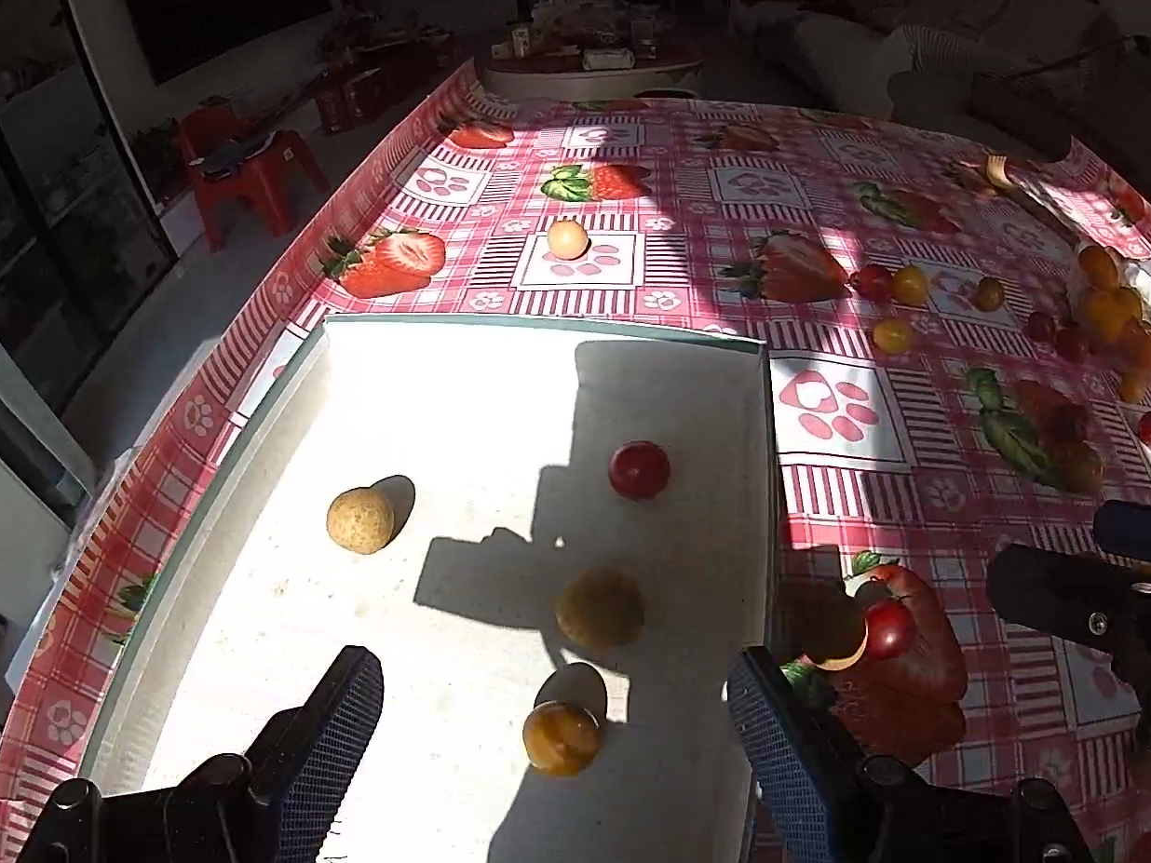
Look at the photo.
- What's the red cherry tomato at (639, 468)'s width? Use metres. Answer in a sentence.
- The red cherry tomato at (639, 468) is approximately 0.023 metres in width.
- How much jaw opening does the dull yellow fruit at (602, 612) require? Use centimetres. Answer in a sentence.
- Edge to edge, the dull yellow fruit at (602, 612) spans 2.6 centimetres.
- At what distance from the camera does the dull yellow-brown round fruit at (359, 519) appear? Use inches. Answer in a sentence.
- Measured from the camera, the dull yellow-brown round fruit at (359, 519) is 7.8 inches away.
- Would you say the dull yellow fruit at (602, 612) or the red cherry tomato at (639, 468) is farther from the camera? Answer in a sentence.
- Comparing the red cherry tomato at (639, 468) and the dull yellow fruit at (602, 612), the more distant object is the red cherry tomato.
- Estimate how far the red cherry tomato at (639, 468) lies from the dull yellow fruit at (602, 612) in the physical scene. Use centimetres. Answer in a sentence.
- As the crow flies, the dull yellow fruit at (602, 612) to the red cherry tomato at (639, 468) is 5.9 centimetres.
